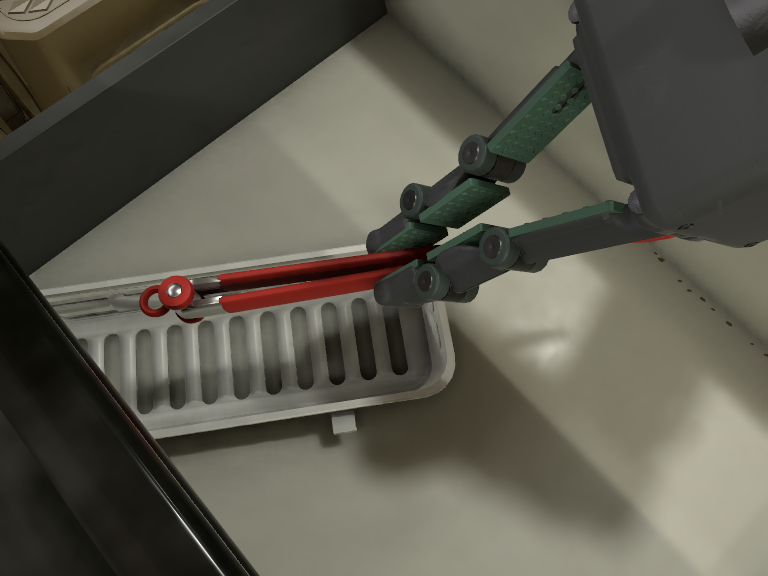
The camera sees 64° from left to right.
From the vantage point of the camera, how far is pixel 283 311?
0.421m

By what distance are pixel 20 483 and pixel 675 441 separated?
0.367m

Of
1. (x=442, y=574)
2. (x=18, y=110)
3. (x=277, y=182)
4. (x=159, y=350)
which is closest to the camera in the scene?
(x=442, y=574)

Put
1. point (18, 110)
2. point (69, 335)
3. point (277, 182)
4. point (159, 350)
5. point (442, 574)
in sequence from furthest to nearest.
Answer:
point (18, 110)
point (277, 182)
point (159, 350)
point (442, 574)
point (69, 335)

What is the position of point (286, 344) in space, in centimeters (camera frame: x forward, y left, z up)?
(41.3, 6.5, -3.8)

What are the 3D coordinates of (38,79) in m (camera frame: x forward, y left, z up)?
(0.737, 0.414, 0.250)

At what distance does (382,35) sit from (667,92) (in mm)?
378

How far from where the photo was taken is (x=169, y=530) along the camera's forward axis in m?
0.206

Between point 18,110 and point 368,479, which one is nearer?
point 368,479

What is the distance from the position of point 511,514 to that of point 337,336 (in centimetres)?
16.0

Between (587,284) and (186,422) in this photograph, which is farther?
(587,284)

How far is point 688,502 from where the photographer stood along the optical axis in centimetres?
38.7

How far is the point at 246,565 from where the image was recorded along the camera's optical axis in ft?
0.718

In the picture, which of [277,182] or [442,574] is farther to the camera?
[277,182]

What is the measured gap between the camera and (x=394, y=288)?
283 mm

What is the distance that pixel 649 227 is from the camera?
7.32 inches

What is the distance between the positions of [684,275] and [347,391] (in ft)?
0.823

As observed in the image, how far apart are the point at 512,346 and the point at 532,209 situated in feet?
0.345

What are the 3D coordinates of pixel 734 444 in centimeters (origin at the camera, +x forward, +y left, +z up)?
(39.8, -22.7, -10.1)

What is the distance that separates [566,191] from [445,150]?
0.095 metres

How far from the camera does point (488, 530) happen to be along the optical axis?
38.1cm

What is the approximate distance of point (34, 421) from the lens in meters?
0.218

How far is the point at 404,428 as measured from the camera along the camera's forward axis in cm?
40.1
